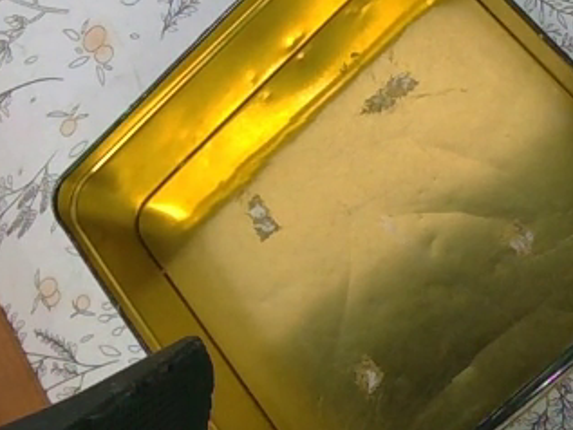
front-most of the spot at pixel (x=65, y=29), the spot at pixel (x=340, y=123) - The spot at pixel (x=340, y=123).
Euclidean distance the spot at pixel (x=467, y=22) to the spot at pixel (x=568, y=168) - 2.8 inches.
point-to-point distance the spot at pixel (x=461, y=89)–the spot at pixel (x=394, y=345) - 4.0 inches.
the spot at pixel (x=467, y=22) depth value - 11.8 inches.
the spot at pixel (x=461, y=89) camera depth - 11.6 inches.
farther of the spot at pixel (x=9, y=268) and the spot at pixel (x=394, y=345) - The spot at pixel (x=9, y=268).
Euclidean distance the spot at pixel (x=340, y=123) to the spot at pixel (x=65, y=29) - 5.9 inches.
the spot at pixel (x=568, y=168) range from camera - 10.7 inches.
